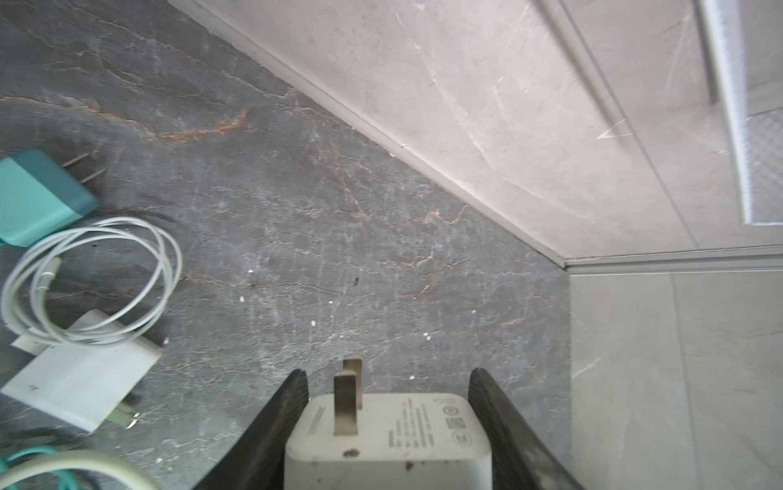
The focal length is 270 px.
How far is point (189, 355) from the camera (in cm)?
22.1
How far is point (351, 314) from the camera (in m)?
0.312
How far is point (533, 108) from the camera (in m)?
0.311
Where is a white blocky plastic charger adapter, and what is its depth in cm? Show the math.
Pixel: (414, 441)
Edges: (295, 426), (481, 426)
Size in pixels = 481 - 295 = 186 px
Real size ~ 5.0 cm
Depth = focal length * real size / size in pixels = 270 * 5.0 / 186 = 7.3 cm
